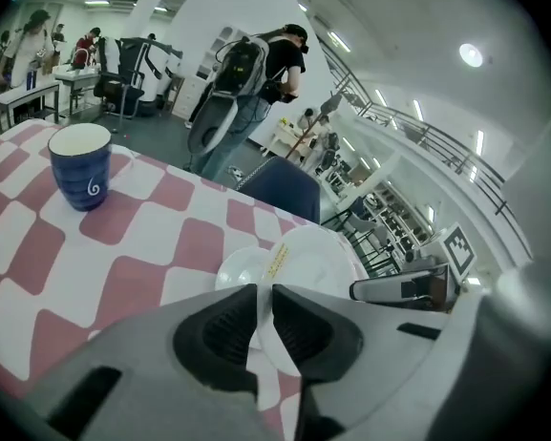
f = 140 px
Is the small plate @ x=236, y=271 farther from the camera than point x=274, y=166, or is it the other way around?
point x=274, y=166

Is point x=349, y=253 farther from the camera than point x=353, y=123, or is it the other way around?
point x=353, y=123

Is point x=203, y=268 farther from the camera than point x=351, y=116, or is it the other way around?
point x=351, y=116

